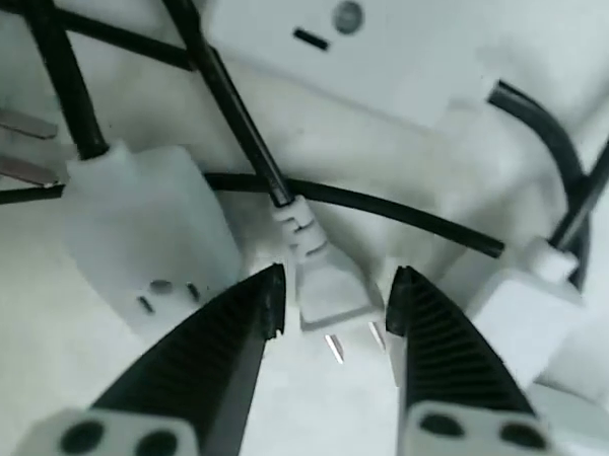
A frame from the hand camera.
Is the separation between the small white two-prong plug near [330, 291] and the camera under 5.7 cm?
no

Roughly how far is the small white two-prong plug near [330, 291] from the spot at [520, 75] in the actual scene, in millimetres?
approximately 76 mm

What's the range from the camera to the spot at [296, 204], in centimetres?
approximately 12.4 cm

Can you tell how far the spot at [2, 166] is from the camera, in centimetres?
approximately 13.2 cm

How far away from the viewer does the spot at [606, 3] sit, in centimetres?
approximately 10.7 cm

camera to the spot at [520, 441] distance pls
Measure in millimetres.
approximately 73 mm

